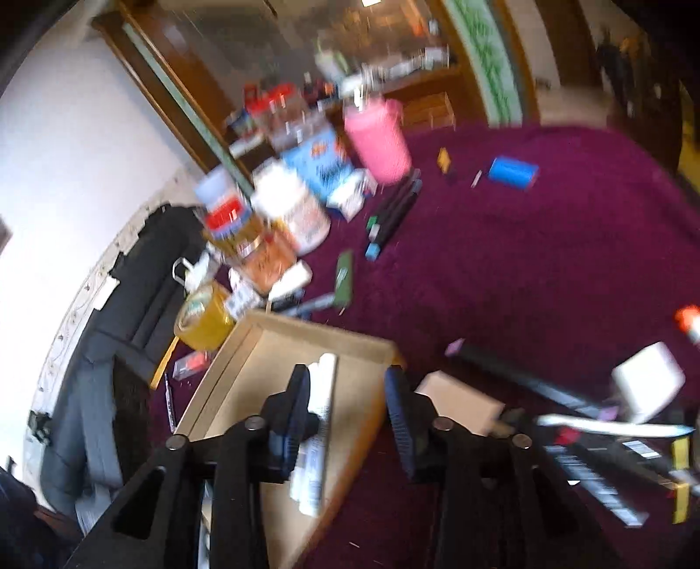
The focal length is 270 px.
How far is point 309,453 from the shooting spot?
7.87 inches

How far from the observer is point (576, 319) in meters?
0.171

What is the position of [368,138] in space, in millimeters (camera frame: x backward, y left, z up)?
(-372, -36, 260)

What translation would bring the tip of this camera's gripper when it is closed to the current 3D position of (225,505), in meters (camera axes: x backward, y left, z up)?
(0.083, 0.030, -0.013)

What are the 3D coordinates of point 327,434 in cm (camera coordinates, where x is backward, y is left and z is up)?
(-20.8, 1.6, -11.3)

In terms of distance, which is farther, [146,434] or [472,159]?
[472,159]

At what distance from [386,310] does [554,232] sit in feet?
0.716

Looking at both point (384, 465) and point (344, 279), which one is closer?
point (384, 465)

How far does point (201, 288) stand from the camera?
0.412m

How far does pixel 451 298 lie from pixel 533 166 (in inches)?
11.28

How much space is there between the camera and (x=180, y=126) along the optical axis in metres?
1.132

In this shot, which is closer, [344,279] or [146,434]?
[146,434]

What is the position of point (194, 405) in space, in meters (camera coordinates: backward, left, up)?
(-0.265, 0.180, -0.123)

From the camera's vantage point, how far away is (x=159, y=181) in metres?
1.278

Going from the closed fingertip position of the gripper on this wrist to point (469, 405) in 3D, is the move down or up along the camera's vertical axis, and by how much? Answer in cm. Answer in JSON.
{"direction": "down", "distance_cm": 3.4}

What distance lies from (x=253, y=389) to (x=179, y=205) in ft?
4.712

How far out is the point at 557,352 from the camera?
16.6cm

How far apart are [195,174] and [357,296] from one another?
1.817 metres

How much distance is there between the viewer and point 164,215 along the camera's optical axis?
1179 millimetres

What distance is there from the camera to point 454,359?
0.211m

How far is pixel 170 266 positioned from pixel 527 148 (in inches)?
56.90

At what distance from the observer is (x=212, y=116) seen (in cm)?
107.7

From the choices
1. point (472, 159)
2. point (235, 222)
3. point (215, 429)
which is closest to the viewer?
point (215, 429)

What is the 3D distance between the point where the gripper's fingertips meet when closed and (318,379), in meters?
0.123

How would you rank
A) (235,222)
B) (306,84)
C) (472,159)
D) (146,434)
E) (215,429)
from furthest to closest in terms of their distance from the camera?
(306,84), (472,159), (235,222), (215,429), (146,434)

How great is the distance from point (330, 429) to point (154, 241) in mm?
1375

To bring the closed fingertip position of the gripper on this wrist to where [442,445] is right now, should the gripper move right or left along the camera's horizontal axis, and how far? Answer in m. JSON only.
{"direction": "right", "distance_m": 0.029}
